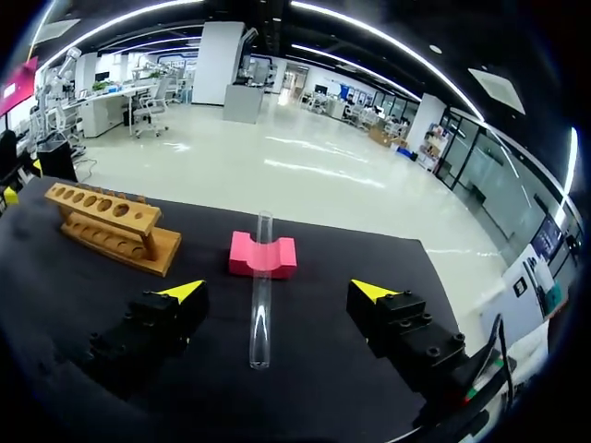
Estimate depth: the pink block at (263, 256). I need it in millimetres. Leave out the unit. 239
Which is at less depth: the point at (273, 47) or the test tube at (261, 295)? test tube at (261, 295)
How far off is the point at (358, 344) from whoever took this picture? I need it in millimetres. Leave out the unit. 189
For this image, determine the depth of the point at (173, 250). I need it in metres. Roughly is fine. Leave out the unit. 0.22
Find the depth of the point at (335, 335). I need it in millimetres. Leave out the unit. 196
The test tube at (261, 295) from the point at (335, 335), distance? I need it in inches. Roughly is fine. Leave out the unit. 4
